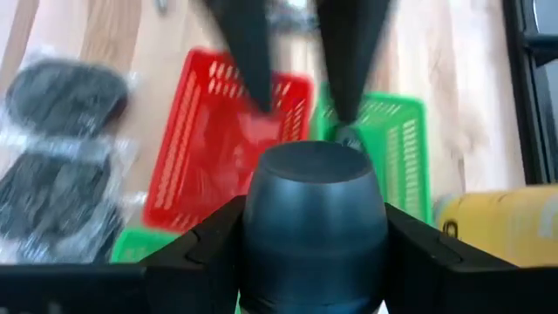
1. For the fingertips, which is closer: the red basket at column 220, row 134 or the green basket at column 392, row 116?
red basket
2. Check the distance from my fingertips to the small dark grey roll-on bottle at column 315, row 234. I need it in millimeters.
40
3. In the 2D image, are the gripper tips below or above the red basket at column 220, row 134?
below
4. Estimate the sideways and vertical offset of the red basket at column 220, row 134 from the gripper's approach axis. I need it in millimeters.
left 71, down 23
